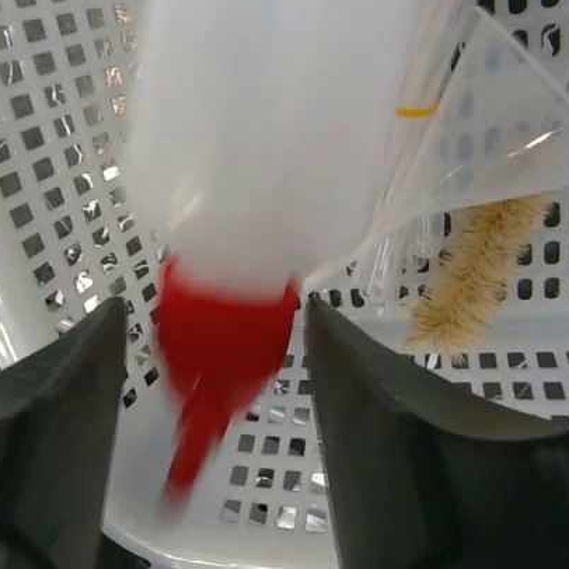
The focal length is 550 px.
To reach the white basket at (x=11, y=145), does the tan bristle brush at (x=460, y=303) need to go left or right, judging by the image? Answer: Left.
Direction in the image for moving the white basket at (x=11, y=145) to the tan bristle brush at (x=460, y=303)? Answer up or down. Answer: Down.
